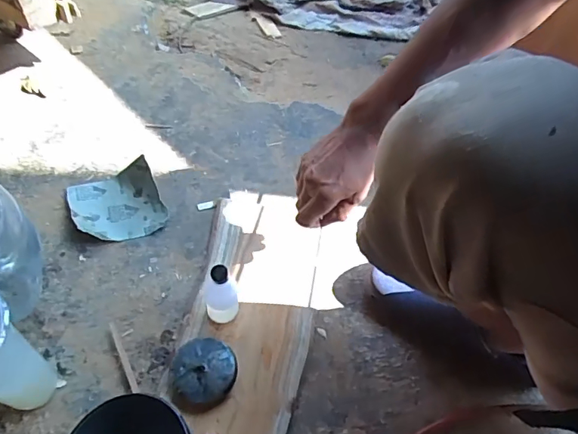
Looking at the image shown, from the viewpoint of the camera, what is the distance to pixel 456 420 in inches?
22.40

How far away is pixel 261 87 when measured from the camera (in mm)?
964

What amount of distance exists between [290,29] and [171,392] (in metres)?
0.918

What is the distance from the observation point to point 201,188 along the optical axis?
2.474 ft

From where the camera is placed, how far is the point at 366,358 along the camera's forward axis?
0.619m

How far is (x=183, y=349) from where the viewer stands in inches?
22.76

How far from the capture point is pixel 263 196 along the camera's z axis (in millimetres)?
750

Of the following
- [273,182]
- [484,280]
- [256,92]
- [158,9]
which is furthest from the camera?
[158,9]

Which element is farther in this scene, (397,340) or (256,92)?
(256,92)

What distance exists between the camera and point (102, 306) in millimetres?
638

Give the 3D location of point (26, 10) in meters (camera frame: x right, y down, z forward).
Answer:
(-0.430, -0.336, 0.775)

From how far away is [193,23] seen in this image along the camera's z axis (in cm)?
108.2

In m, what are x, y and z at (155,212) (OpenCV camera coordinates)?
(-0.203, -0.007, 0.721)

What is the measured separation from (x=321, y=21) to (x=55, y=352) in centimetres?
98.5

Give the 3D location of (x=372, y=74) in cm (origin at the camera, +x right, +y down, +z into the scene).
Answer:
(18.8, -31.9, 105.8)

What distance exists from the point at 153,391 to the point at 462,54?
0.515m

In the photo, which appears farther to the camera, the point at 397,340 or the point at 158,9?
the point at 158,9

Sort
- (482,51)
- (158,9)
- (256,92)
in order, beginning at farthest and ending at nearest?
(158,9) > (256,92) > (482,51)

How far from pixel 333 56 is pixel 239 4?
0.274m

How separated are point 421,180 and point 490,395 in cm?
47.1

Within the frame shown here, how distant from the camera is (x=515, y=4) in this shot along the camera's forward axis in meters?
0.435

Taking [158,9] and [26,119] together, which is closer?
[26,119]

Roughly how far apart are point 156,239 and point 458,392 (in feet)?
1.528
